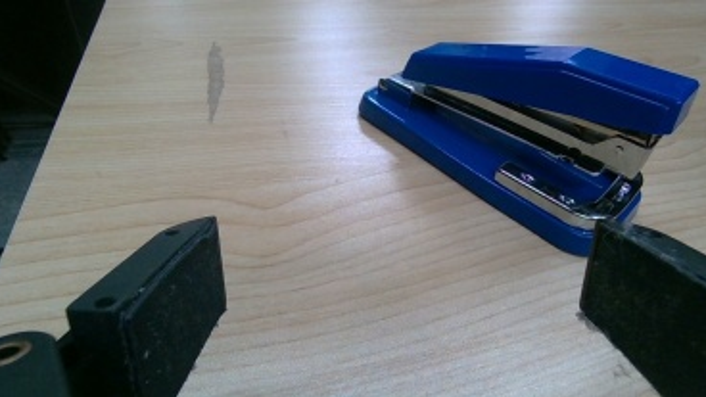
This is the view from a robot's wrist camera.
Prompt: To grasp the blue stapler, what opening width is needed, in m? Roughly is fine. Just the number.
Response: 0.06

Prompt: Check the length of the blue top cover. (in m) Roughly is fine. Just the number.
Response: 0.10

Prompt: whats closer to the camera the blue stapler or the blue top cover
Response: blue top cover

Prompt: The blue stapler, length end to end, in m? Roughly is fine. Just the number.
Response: 0.11

